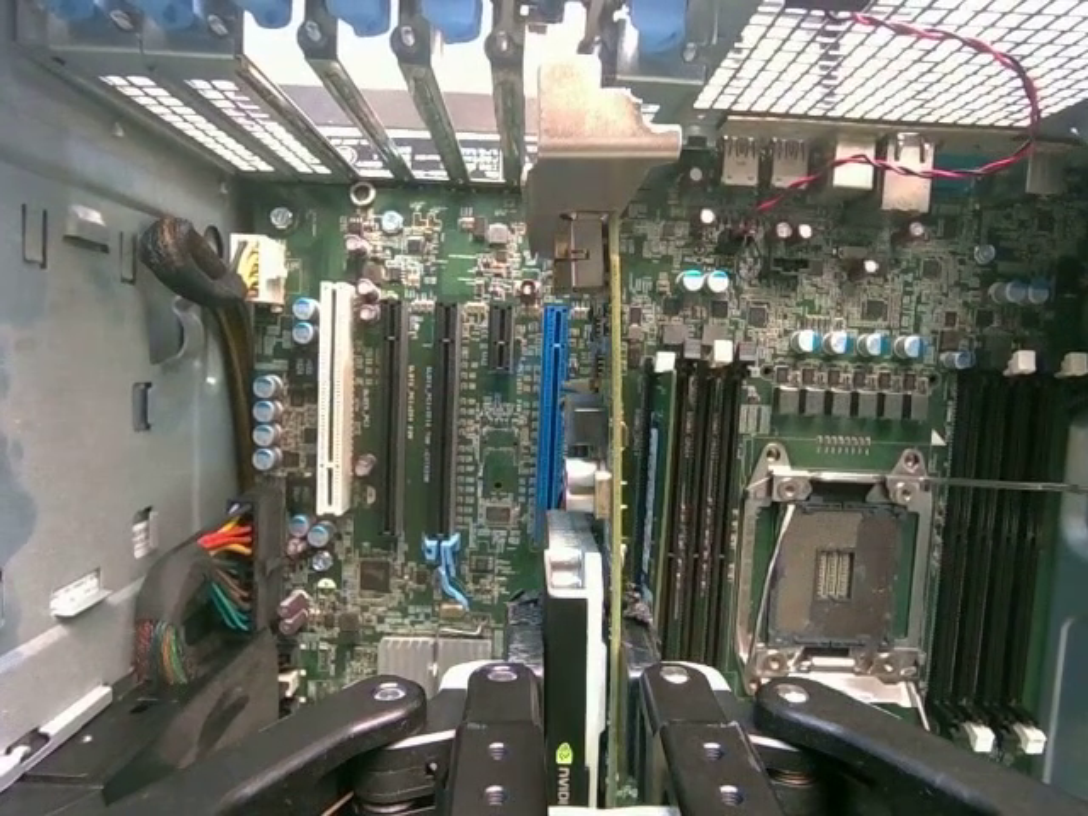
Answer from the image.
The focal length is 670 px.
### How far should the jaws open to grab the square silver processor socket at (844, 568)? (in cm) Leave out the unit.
4.9

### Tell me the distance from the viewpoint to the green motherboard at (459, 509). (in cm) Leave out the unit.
26.2

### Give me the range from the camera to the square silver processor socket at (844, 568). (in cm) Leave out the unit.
26.5

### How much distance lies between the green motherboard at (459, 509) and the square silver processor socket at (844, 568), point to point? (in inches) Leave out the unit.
6.1

